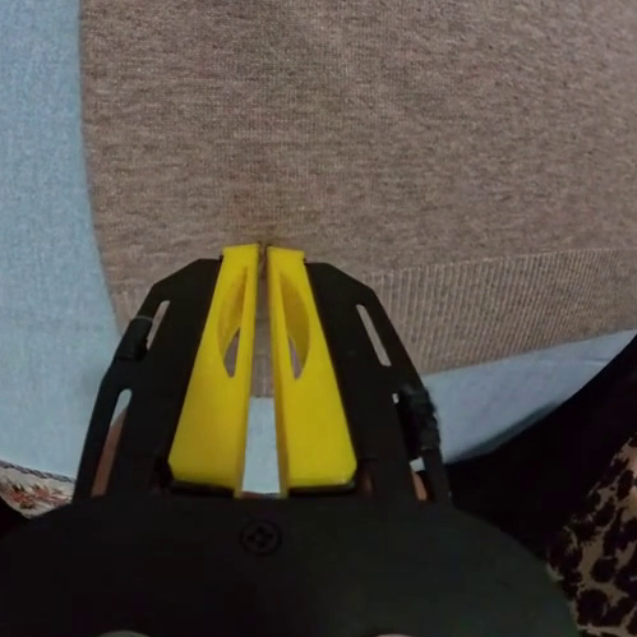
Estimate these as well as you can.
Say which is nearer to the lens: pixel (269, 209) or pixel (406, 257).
pixel (269, 209)
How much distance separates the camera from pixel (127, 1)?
97 mm
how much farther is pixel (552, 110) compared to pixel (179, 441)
96 mm
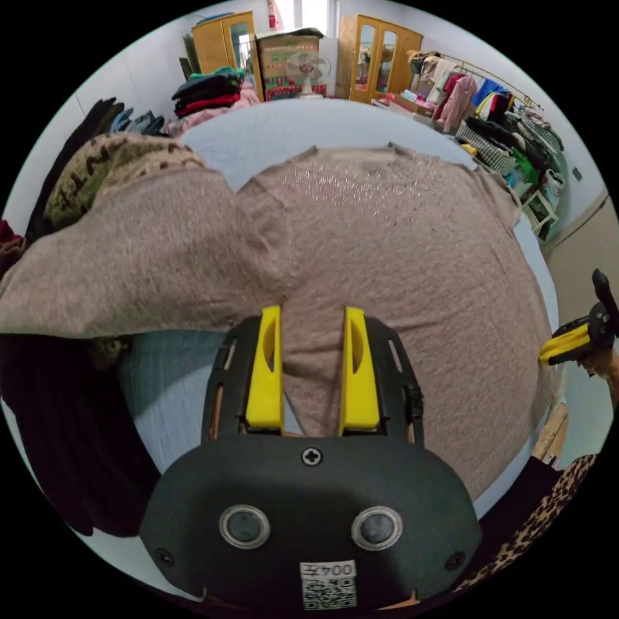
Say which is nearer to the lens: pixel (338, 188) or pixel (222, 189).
pixel (222, 189)
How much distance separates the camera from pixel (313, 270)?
181 mm
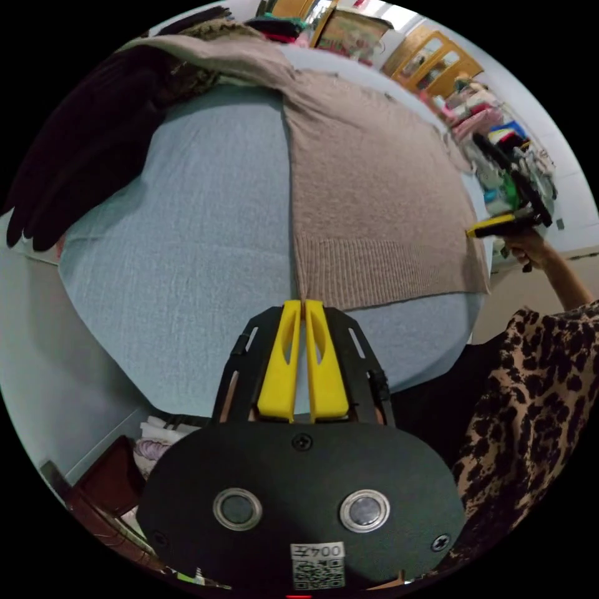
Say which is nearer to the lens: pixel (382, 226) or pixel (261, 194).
pixel (261, 194)
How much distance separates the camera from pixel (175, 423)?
147 mm
